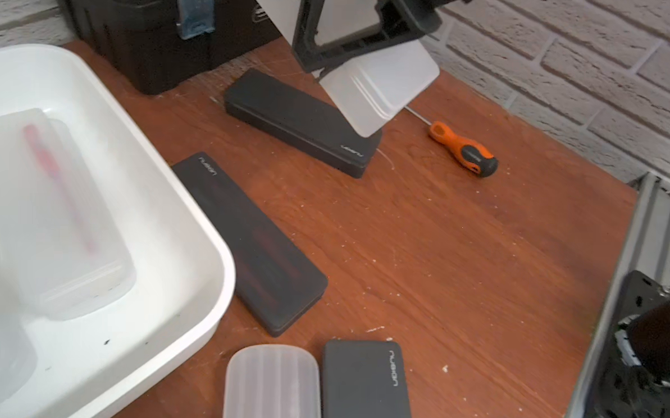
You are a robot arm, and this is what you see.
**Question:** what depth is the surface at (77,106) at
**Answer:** ~402 millimetres

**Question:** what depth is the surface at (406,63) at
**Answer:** ~227 millimetres

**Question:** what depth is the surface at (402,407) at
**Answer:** ~293 millimetres

